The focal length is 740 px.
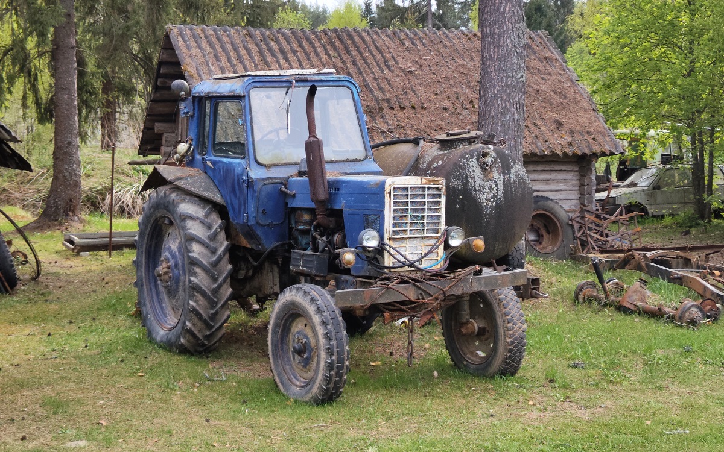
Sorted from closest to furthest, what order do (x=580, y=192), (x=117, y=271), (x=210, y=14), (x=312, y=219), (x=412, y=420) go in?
(x=412, y=420), (x=312, y=219), (x=117, y=271), (x=580, y=192), (x=210, y=14)

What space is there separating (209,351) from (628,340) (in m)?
4.30

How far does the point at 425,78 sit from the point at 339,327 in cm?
944

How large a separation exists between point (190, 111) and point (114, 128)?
16.4m

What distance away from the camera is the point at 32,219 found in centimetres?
1848

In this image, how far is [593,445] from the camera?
16.0 feet

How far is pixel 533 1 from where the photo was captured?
3575cm

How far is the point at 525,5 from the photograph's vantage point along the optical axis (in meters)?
35.3

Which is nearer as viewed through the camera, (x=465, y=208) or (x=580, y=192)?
(x=465, y=208)

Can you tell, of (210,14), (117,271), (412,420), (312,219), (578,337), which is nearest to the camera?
(412,420)

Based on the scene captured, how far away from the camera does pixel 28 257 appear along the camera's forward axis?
13266 millimetres

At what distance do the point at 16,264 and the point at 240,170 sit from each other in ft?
22.5

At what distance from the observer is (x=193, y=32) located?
13.0 metres

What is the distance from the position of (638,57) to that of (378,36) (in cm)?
592

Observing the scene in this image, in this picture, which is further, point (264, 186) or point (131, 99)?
point (131, 99)

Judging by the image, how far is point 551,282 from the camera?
10828 mm

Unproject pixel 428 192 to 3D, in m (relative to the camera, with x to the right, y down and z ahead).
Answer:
(0.54, -0.27, 6.02)

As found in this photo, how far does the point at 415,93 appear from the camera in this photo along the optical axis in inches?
541

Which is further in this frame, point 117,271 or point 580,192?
point 580,192

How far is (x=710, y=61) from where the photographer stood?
14961mm

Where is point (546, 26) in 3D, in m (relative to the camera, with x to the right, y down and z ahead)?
(9.08, -9.79, 36.22)

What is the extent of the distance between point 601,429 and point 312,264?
8.51 feet

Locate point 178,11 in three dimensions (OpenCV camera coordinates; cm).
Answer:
(-455, -533, 1828)
